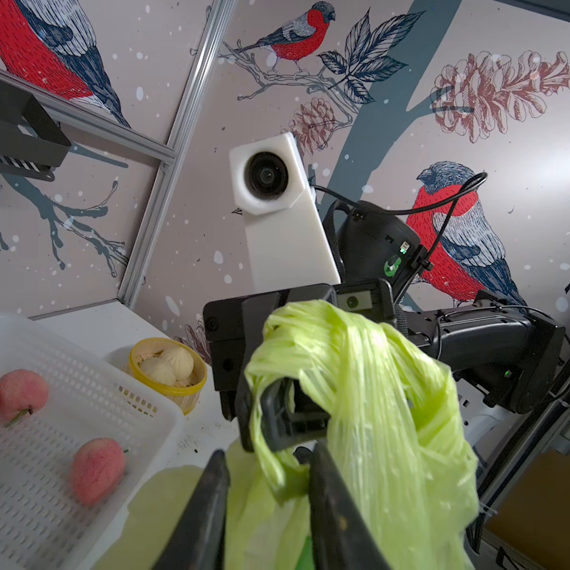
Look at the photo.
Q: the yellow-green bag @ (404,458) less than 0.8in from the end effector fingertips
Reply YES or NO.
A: NO
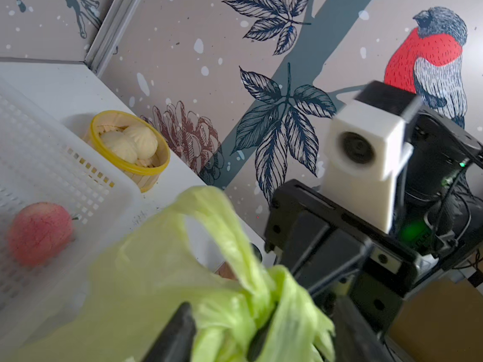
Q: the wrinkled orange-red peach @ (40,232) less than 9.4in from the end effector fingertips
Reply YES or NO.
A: NO
